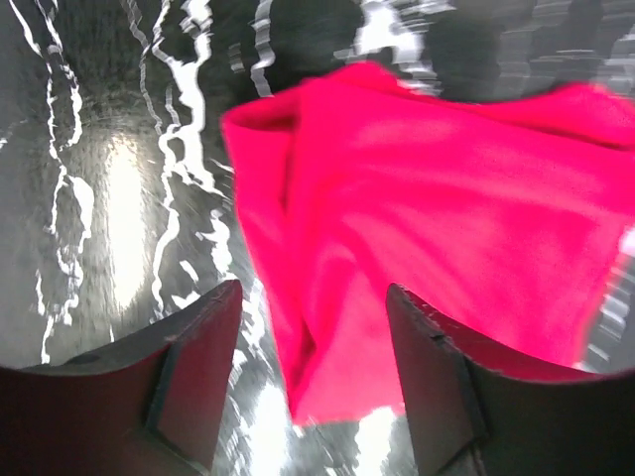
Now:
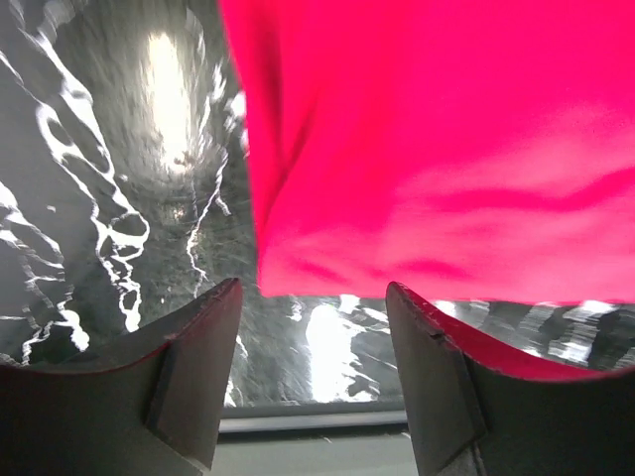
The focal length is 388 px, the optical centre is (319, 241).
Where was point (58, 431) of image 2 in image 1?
on the gripper
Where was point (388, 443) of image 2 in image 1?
out of view
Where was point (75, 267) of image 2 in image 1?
out of view
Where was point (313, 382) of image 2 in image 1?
out of view
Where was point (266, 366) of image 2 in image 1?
out of view
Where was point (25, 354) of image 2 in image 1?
out of view
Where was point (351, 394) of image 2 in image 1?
out of view
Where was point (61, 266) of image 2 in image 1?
out of view
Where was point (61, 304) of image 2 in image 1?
out of view
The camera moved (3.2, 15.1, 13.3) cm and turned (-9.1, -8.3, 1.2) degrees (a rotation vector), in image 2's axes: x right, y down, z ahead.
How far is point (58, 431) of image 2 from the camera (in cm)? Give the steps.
In image 1: it moves with the camera, so can't triangulate
Depth by eye ≈ 5.1 cm
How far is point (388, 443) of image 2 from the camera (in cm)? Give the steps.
In image 1: out of view, so can't triangulate
Depth by eye ≈ 29.6 cm
